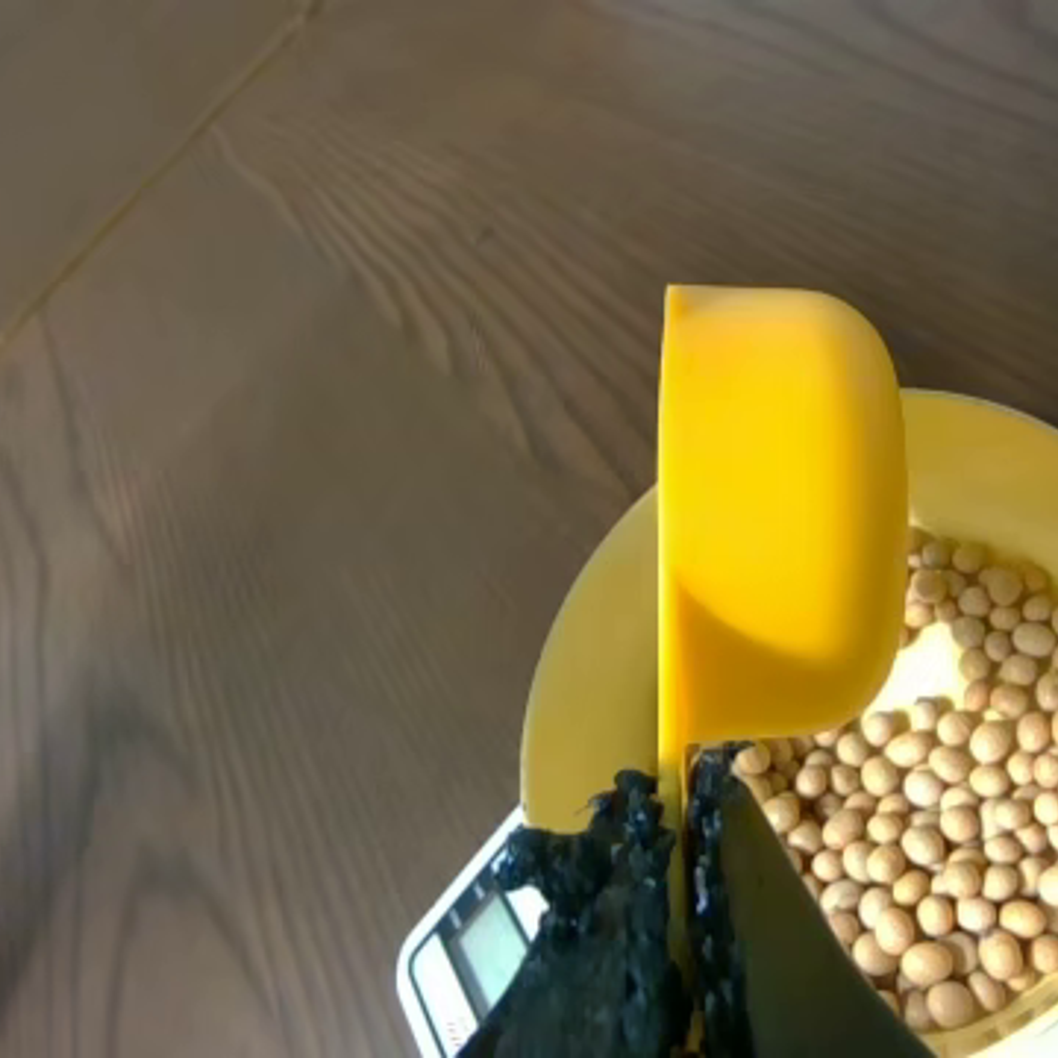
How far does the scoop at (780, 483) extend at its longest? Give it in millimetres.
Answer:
About 56 millimetres
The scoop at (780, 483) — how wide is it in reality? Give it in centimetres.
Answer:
About 2.9 centimetres
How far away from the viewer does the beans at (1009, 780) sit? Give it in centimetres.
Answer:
About 17.2 centimetres
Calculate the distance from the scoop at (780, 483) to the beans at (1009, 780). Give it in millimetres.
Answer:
About 97 millimetres
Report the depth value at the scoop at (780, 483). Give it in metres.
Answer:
About 0.107 metres
